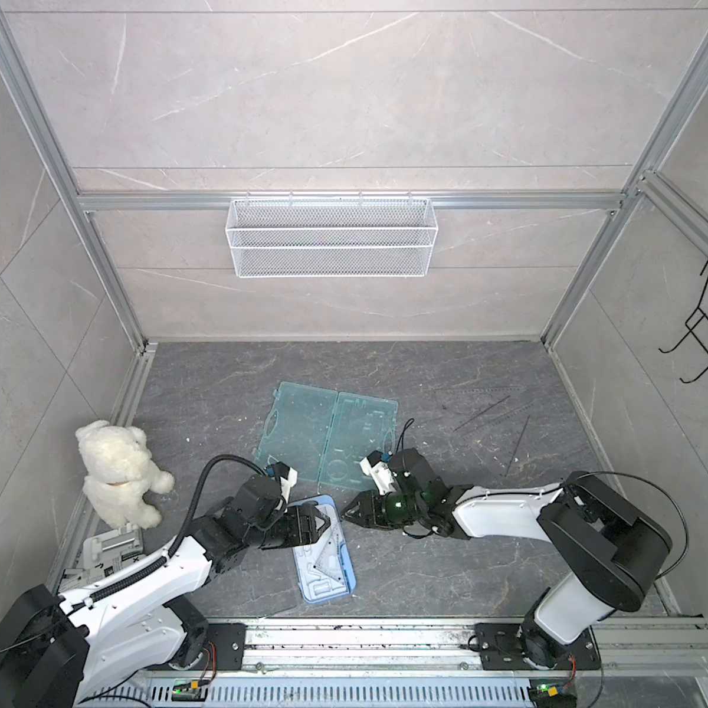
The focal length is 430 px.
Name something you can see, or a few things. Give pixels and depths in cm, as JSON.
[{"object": "clear plastic triangle ruler", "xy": [494, 433], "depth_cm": 104.1}, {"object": "white wire mesh basket", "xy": [361, 243], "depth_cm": 90.1}]
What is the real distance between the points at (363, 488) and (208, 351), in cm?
58.3
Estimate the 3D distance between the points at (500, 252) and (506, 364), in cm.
30.5
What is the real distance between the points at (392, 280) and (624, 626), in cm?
86.1
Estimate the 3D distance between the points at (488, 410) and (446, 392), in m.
0.109
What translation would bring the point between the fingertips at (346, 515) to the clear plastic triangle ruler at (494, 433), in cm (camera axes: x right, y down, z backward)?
36.9, -14.4, -16.8
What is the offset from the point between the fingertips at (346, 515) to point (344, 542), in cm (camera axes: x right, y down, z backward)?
-0.4, 4.8, 1.7
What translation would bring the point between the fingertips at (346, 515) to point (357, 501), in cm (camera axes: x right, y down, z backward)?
1.9, -4.3, 4.4
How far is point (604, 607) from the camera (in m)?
0.512
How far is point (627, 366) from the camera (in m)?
0.979
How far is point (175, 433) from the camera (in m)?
1.041
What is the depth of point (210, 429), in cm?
104.4
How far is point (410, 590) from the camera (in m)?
0.816
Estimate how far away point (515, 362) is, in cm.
118.9
